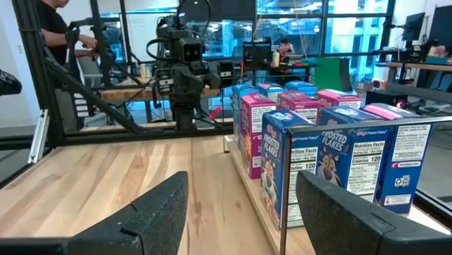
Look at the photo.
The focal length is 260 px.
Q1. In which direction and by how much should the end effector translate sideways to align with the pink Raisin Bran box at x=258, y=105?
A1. Right by 4.0 cm

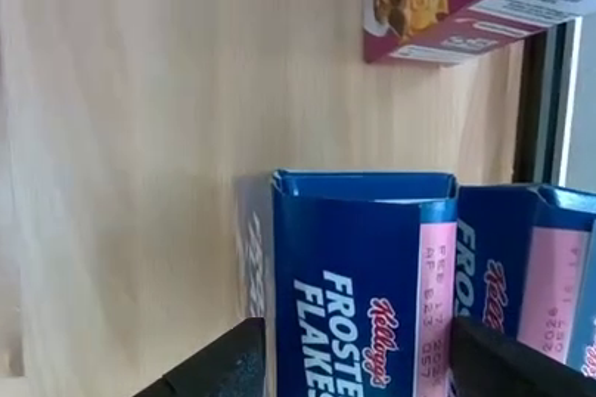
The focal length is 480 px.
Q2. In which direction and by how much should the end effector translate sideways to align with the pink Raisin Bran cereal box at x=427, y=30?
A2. Right by 2.5 cm

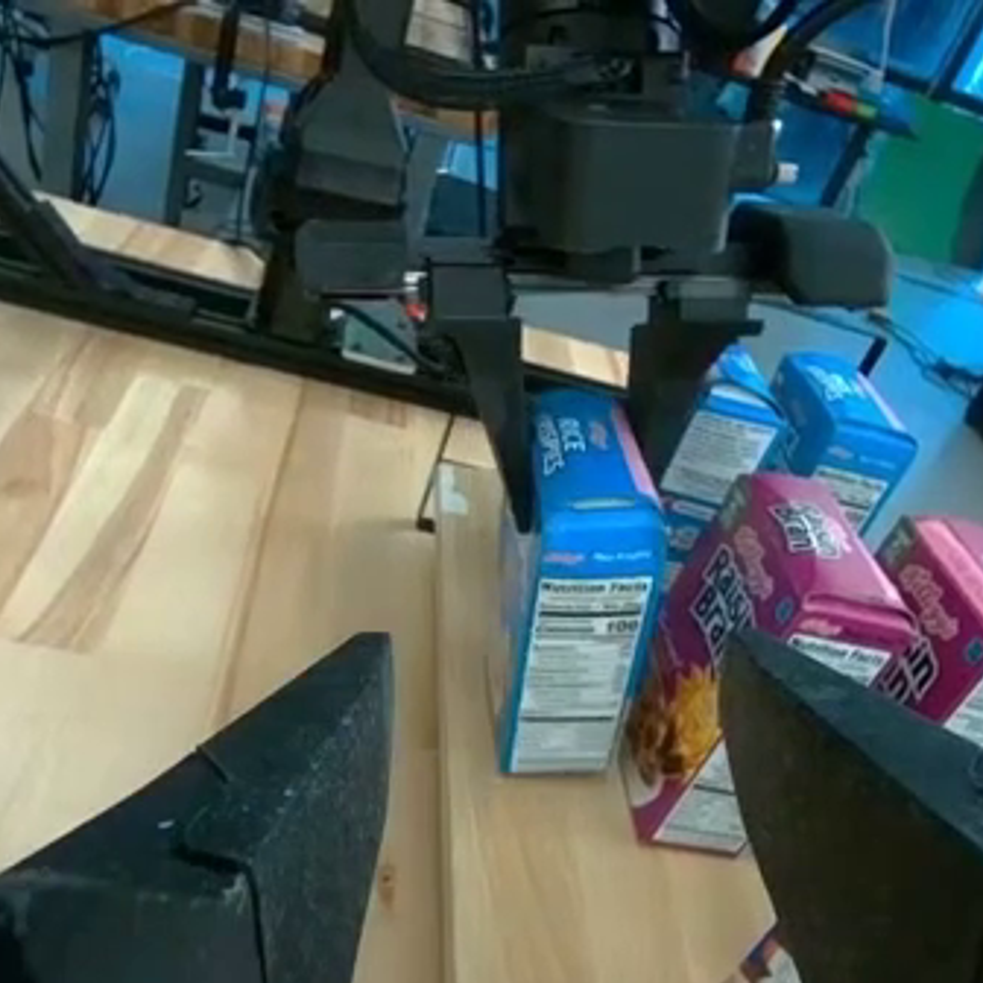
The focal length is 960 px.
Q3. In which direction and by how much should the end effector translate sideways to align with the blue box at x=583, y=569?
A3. Right by 1.8 cm

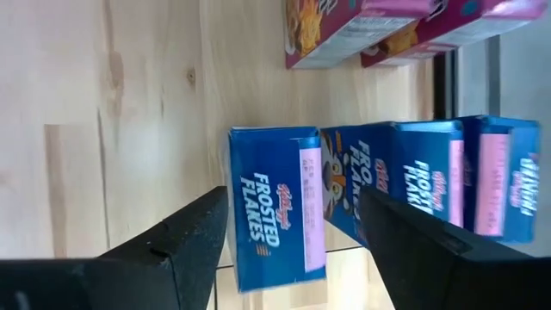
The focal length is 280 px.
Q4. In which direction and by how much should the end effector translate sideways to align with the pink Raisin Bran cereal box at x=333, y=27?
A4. Right by 2.3 cm

